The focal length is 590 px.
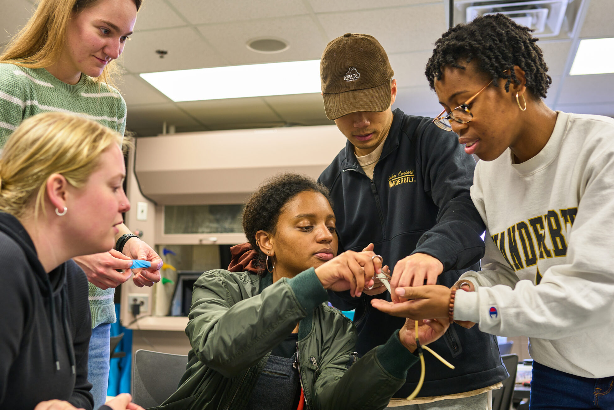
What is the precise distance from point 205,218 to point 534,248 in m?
5.50

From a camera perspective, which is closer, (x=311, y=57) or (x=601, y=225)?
(x=601, y=225)

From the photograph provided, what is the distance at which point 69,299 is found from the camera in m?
1.22

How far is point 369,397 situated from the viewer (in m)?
1.46

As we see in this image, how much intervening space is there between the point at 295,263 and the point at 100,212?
895 mm

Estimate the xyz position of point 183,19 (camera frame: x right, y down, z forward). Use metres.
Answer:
(-0.88, -1.32, 4.22)

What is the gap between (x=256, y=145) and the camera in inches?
239

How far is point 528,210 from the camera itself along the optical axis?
5.01 ft

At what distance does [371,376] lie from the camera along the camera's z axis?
1.45 metres

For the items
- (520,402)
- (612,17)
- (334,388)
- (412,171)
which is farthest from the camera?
(612,17)

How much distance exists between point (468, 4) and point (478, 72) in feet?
9.32

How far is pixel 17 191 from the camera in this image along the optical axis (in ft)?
3.45

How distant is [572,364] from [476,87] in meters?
0.69

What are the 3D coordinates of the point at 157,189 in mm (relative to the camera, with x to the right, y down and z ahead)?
(-1624, -172, 6360)

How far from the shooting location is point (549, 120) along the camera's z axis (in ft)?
5.02

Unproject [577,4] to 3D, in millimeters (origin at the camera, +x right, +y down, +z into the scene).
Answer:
(1784, -1322, 4095)

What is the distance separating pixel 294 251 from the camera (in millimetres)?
1912

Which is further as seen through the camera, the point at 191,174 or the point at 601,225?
the point at 191,174

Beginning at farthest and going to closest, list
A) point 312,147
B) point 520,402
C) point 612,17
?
point 312,147, point 612,17, point 520,402

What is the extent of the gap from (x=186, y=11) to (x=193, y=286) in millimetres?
2911

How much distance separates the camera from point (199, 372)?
5.37ft

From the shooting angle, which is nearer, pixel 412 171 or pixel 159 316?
pixel 412 171

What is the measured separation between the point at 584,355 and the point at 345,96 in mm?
969
